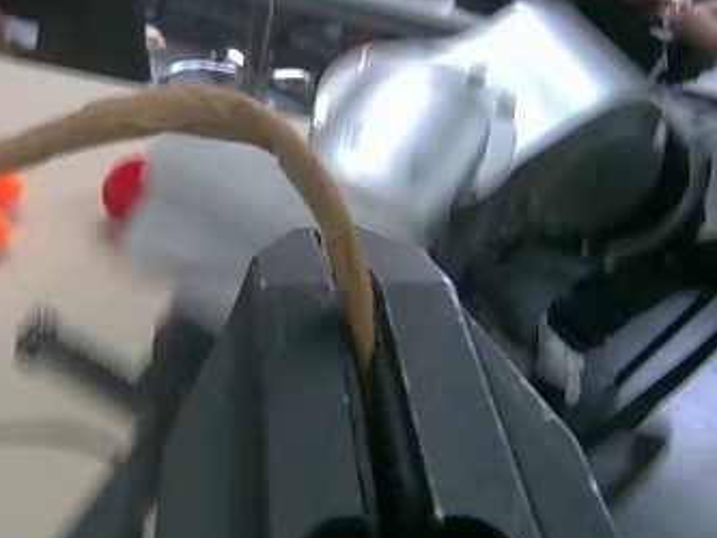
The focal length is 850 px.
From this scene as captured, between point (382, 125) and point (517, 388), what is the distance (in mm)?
131

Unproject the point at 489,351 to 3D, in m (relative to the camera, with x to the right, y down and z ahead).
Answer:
(0.011, 0.007, 0.075)

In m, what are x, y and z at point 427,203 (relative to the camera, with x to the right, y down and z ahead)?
(0.015, -0.014, 0.188)

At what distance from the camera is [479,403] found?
6.8cm

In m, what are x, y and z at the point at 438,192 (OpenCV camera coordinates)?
(0.017, -0.017, 0.194)

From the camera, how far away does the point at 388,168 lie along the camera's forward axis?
18.6 cm

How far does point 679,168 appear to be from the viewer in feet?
1.088

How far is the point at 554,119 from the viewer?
229 mm

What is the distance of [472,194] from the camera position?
210mm

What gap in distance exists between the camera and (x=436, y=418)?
0.216 ft

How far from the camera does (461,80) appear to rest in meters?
0.220

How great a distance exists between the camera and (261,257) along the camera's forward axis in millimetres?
77

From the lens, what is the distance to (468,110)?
0.213m

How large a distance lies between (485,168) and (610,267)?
0.166 meters
